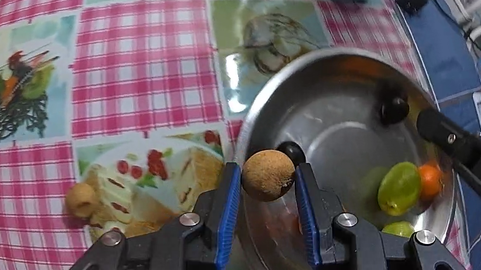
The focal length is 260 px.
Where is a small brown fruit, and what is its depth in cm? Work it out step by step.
Position in the image: (269, 175)
Opposite edges: (268, 149), (268, 202)
Size in the image = 202 − 149 = 53 px
True size ≈ 2.6 cm
Depth = focal length × true size ÷ size in the image = 260 × 2.6 ÷ 53 = 12.8 cm
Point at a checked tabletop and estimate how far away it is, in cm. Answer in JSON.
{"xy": [141, 57], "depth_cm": 19.5}
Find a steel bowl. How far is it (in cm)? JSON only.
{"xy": [260, 108], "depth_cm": 17.7}
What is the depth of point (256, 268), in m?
0.140
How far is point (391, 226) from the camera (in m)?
0.189
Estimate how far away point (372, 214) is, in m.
0.210
